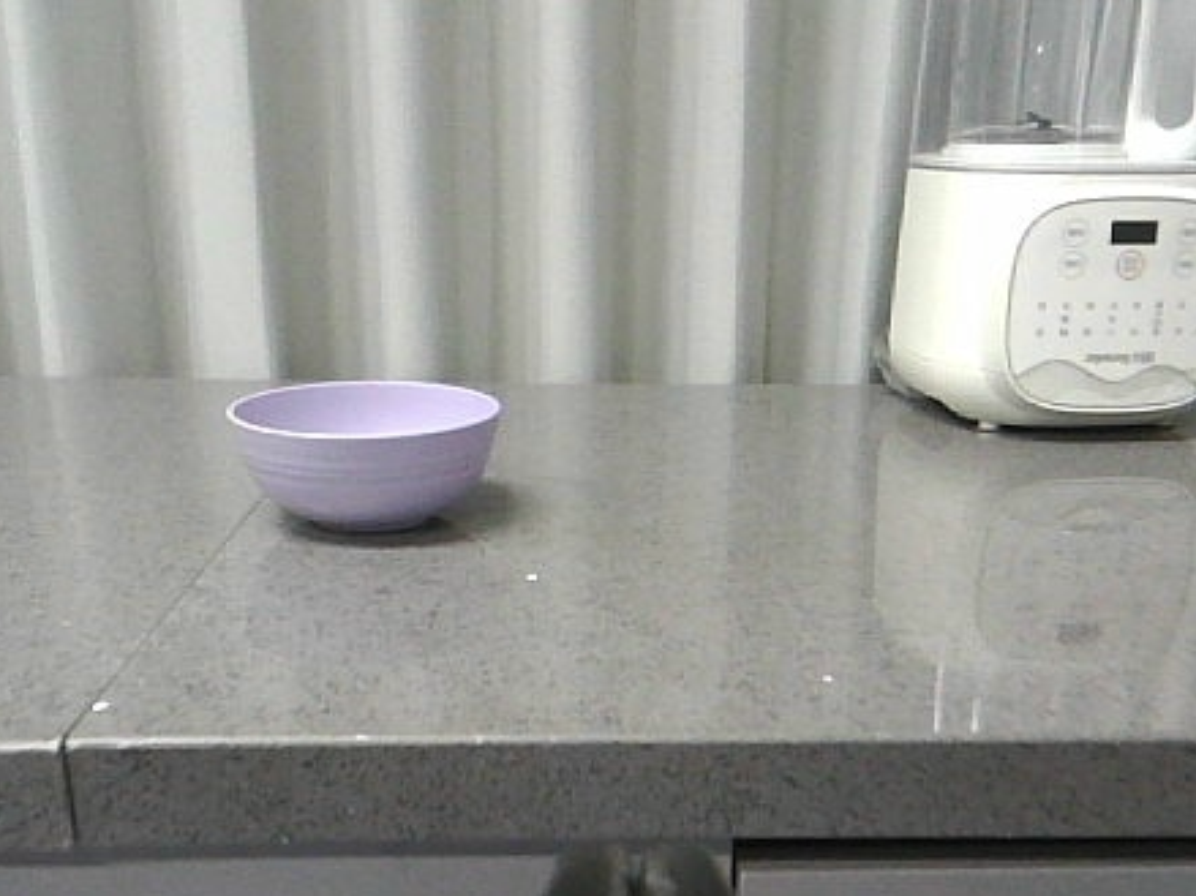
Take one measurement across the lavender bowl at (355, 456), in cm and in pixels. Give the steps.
Physical size ≈ 11.6 cm
Endpoints: (243, 456), (489, 456)
Apparent size = 489 - 243 = 246 px
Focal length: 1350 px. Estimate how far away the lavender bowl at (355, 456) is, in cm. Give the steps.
Distance = focal length · physical size / apparent size = 1350 · 11.6 / 246 = 63.7 cm
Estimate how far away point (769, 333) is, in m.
1.09
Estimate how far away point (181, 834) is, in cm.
46.1
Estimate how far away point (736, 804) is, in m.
0.47
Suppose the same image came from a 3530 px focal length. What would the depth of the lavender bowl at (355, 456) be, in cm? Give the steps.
Distance = focal length · physical size / apparent size = 3530 · 11.6 / 246 = 166.5 cm
